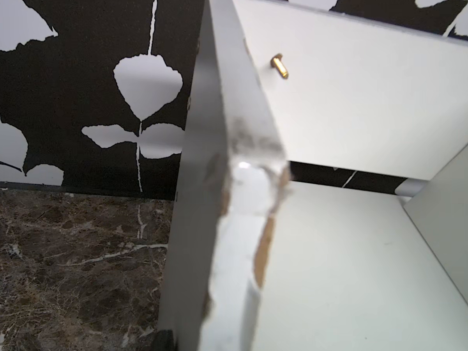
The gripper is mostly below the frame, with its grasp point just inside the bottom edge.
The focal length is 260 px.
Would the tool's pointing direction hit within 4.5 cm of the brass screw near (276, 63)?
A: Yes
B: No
B
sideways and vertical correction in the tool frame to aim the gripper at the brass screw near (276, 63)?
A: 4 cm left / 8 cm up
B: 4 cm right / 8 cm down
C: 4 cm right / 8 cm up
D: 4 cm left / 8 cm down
C
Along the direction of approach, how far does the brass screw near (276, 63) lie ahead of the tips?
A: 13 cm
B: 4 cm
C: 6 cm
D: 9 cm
D
